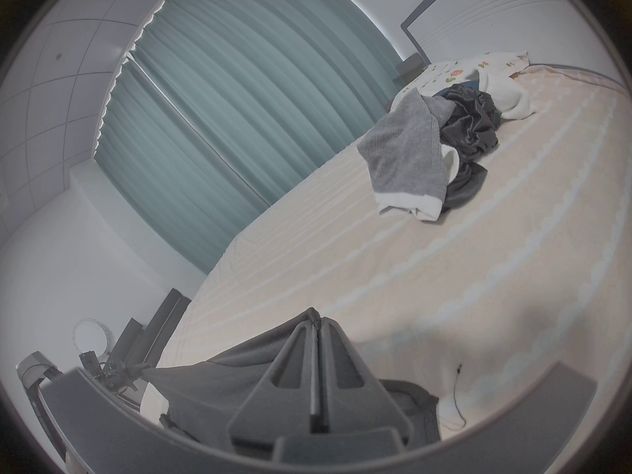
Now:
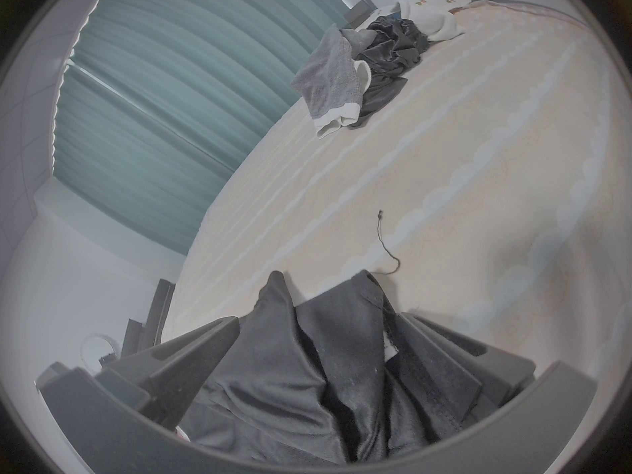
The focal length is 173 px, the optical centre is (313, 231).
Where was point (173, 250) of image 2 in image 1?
[193, 264]
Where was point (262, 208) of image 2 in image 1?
[304, 281]
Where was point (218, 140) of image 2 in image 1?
[259, 171]
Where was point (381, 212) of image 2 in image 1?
[461, 366]
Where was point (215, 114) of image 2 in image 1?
[261, 146]
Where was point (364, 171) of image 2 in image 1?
[446, 300]
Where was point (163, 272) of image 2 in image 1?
[178, 283]
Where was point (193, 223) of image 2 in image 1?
[218, 244]
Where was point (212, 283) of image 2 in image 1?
[233, 340]
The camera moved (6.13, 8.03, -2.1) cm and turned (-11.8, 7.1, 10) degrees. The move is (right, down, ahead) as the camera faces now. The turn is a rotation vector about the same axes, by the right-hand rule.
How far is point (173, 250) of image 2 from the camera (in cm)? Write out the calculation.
Same point in image 1: (193, 264)
Lens distortion: too large to triangulate
Depth by eye ~ 200.8 cm
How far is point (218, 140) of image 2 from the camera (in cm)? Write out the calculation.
Same point in image 1: (259, 171)
Lens distortion: too large to triangulate
Depth by eye ~ 127.1 cm
